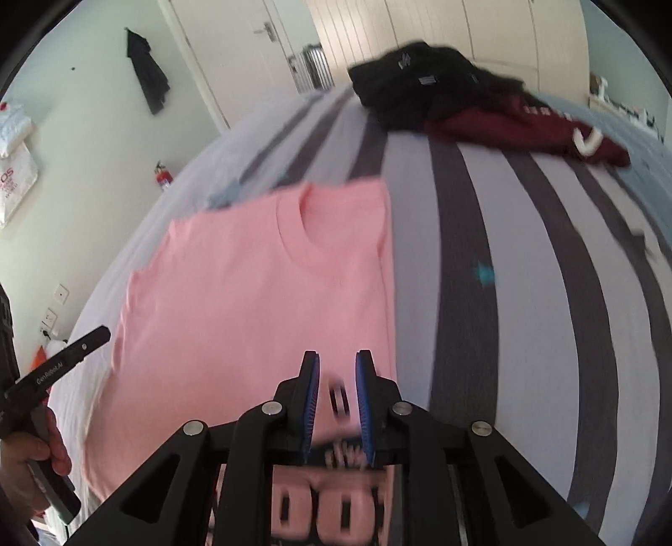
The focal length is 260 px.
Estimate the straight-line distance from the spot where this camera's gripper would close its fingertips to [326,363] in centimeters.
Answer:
2.1

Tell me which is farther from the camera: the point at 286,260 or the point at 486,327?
the point at 286,260

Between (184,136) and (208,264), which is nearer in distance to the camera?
(208,264)

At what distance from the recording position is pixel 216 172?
427mm

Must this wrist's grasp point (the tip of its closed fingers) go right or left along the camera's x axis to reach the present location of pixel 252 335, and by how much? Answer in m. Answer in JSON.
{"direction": "left", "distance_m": 0.061}

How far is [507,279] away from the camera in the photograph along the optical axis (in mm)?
155

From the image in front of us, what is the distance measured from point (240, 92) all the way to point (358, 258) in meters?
2.387

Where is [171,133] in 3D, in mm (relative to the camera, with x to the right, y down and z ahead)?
(-1331, -1266, 1491)

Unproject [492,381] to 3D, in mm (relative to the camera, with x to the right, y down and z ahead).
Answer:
(88, 51, 122)

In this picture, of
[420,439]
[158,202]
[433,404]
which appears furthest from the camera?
[158,202]

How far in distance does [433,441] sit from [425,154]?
0.309m

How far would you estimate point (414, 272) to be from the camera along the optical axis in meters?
0.179

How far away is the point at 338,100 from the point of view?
20.78 inches

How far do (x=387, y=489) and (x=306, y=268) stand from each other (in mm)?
159

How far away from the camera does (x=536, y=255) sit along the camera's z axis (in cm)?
15.8

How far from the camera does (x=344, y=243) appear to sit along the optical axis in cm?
20.2

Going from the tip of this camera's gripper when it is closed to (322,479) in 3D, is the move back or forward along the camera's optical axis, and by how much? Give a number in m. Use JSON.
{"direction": "back", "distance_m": 0.021}

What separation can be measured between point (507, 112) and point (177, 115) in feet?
7.633

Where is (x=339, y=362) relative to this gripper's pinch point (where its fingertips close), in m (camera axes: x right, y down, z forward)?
(0.001, 0.005, 0.017)

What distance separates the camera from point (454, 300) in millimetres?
158

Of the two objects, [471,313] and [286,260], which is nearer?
[471,313]

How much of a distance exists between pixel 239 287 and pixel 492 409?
7.93 inches

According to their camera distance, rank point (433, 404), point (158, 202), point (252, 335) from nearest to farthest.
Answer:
point (433, 404) < point (252, 335) < point (158, 202)

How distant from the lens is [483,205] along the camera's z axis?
0.202 metres

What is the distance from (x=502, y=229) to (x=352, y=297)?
0.454 ft

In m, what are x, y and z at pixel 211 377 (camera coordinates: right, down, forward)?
(-0.089, 0.061, 0.162)

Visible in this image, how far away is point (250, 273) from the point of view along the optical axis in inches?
8.34
